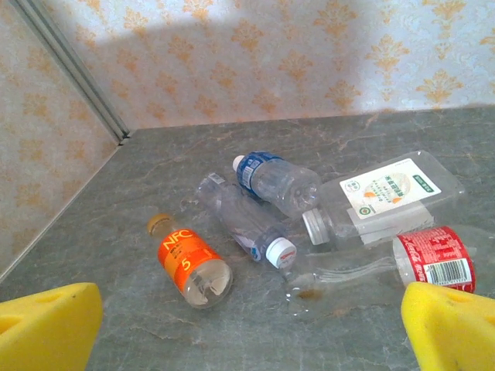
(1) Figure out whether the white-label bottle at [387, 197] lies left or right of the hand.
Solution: right
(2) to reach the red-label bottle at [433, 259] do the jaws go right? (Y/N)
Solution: Y
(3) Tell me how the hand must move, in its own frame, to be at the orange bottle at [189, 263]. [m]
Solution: left by 0.066 m, down by 0.149 m and forward by 0.188 m
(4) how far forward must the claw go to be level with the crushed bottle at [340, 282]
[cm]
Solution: 15.3 cm
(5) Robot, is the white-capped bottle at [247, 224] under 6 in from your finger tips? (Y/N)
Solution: N
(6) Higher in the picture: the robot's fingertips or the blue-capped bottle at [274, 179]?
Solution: the blue-capped bottle at [274, 179]
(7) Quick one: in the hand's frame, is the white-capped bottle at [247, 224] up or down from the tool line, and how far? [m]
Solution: down by 0.129 m
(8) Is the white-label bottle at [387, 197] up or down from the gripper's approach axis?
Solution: down
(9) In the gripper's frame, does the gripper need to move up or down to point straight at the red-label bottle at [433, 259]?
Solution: down
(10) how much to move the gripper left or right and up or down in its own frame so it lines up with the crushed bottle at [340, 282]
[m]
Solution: right by 0.087 m and down by 0.143 m
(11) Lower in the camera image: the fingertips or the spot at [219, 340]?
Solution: the spot at [219, 340]
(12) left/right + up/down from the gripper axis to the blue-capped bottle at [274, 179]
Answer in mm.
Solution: right by 30 mm and down by 88 mm
